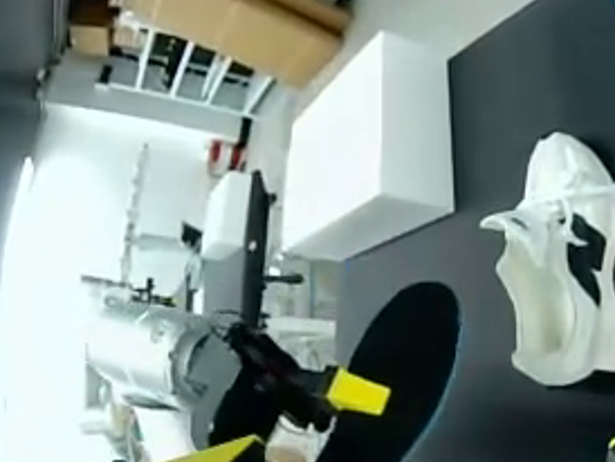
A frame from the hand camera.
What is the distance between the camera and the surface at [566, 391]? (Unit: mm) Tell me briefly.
Somewhere near 461 mm.
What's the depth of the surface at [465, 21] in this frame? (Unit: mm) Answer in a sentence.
The camera is 2108 mm from the surface at [465, 21].
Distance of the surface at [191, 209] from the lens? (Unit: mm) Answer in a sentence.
That's 5020 mm.
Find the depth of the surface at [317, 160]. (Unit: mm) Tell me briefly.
Close to 890 mm.
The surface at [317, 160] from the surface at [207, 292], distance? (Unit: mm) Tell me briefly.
Around 1631 mm, point to point.
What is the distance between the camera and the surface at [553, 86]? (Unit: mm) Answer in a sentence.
It's 561 mm away.
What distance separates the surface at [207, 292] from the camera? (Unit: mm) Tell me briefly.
Close to 2371 mm.
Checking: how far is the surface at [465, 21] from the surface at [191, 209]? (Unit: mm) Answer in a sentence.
That's roughly 3610 mm.
